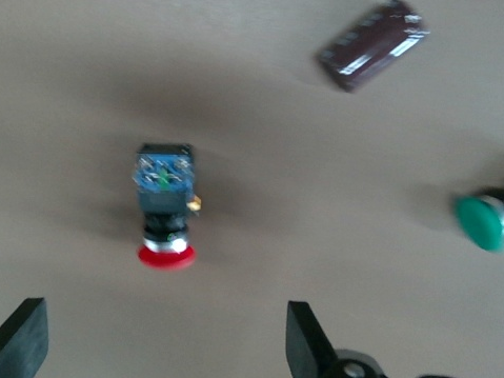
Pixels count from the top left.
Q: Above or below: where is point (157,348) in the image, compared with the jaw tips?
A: In the image, point (157,348) is below the jaw tips.
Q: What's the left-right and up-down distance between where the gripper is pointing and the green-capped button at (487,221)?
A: 0.197 m right and 0.010 m up to line up with the green-capped button at (487,221).
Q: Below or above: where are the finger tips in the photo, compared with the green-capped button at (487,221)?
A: In the photo, the finger tips are below the green-capped button at (487,221).
